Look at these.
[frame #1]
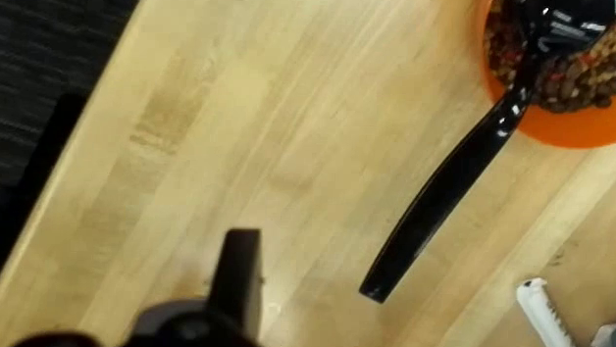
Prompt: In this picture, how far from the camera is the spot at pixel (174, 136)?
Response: 0.396 meters

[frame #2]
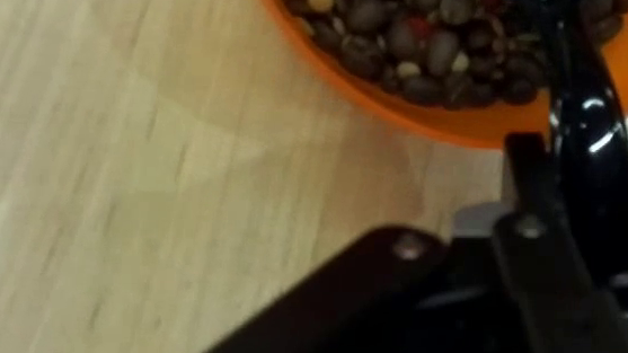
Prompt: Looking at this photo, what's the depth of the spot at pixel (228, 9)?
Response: 0.199 meters

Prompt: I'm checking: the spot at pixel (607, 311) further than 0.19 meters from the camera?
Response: no

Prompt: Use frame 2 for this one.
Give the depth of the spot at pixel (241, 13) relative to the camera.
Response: 0.200 meters

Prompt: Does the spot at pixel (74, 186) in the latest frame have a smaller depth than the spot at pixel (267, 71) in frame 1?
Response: yes

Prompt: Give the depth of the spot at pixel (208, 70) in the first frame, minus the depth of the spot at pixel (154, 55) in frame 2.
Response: 0.183 meters

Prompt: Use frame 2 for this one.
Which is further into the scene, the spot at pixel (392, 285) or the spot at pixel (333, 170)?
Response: the spot at pixel (333, 170)

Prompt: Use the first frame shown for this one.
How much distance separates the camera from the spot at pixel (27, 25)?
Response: 1.335 meters

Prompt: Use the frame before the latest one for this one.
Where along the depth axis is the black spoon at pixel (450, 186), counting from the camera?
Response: 0.351 meters

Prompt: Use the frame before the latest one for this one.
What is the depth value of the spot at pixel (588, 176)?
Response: 0.424 meters

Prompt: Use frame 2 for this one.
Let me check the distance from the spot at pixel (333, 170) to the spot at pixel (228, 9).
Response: 0.046 meters

